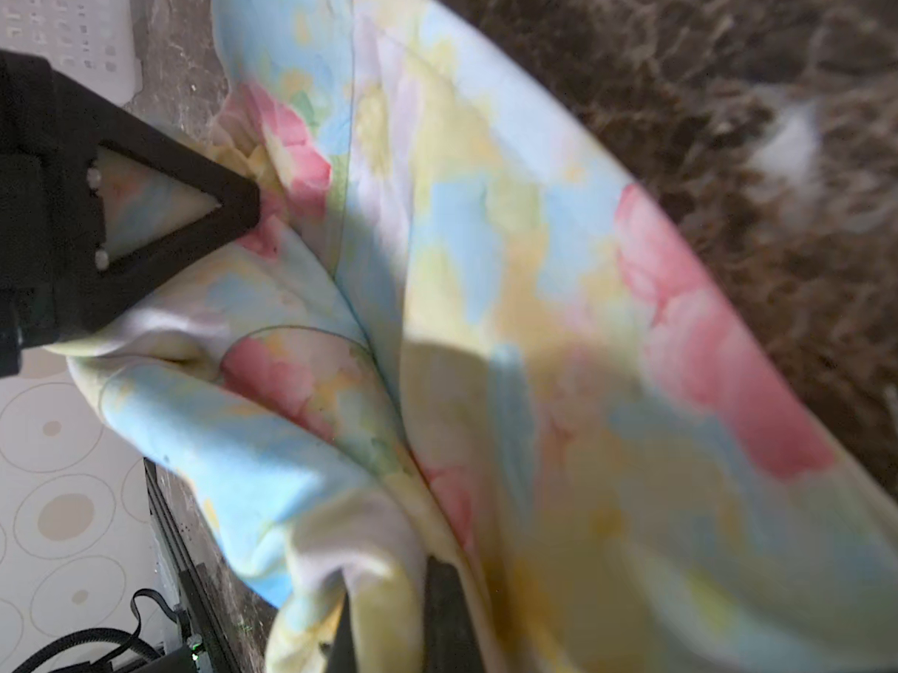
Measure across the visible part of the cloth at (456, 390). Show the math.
Actual size ≈ 10.2 cm
Opposite edges: (235, 569), (667, 220)
Size in the image = √((667 - 235)² + (569 - 220)²) = 555 px
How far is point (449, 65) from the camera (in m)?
0.11
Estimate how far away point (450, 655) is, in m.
0.07
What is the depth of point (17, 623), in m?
0.61
